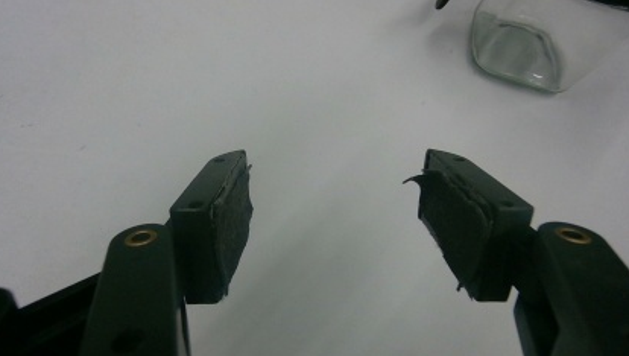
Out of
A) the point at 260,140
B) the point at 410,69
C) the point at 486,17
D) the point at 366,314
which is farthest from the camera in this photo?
the point at 486,17

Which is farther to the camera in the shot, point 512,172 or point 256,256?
point 512,172

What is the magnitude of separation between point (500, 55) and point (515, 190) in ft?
0.335

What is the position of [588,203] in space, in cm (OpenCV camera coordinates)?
(16.6, 1.5, 19.8)

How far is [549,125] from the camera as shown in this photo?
0.219 metres

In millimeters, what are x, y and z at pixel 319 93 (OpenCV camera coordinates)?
(3, -52, 202)

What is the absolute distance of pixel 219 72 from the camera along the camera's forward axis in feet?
0.649

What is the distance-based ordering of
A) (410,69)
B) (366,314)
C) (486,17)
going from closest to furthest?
(366,314), (410,69), (486,17)

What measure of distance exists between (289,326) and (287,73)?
0.470 feet

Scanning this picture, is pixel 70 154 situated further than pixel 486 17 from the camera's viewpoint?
No

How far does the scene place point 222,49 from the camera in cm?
20.5

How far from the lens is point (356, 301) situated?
15.5 cm

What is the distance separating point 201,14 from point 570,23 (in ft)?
0.945

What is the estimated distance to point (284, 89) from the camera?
19.9cm

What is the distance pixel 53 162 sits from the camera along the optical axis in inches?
6.39

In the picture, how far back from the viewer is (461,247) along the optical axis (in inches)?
3.30

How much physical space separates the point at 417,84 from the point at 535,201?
0.331 feet

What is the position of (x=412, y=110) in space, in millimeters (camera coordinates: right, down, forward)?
(62, -43, 207)

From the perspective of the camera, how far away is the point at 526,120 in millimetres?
218

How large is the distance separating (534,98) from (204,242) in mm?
245

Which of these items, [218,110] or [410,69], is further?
[410,69]

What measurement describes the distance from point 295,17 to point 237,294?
18.1 cm

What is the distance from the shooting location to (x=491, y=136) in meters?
0.208
